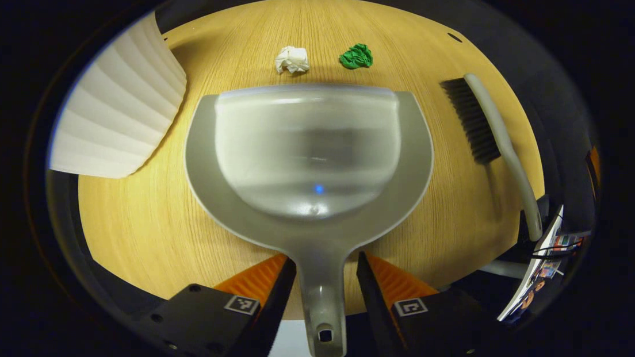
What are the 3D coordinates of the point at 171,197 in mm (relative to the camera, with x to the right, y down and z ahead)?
(-139, 19, 133)

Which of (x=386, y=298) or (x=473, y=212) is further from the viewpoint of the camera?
(x=473, y=212)

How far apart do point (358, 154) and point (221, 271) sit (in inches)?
6.69

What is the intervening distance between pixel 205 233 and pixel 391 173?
173 millimetres

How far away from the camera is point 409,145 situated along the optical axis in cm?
14.3

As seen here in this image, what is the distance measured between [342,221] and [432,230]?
0.102 metres

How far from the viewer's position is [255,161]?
0.477 feet

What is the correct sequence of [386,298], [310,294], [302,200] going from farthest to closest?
1. [302,200]
2. [310,294]
3. [386,298]

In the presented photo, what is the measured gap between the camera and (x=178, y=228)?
0.130 m

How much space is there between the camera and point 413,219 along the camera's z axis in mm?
154

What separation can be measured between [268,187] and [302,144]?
49 millimetres

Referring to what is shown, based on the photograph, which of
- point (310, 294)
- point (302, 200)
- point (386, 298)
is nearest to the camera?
point (386, 298)

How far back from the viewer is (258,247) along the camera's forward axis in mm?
137

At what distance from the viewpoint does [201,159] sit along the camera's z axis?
12.6 centimetres

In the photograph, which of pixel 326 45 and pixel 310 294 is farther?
pixel 326 45

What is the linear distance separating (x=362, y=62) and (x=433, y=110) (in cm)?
10.7

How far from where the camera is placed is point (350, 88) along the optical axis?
146 millimetres

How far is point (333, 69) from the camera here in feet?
0.557

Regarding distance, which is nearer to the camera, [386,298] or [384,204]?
[386,298]

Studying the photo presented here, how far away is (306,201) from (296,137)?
0.061 metres

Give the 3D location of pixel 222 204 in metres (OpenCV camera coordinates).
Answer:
(-0.070, 0.022, 0.121)

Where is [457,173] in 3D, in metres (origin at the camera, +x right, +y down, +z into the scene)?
(0.160, -0.007, 0.167)

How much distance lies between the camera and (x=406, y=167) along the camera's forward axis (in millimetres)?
139
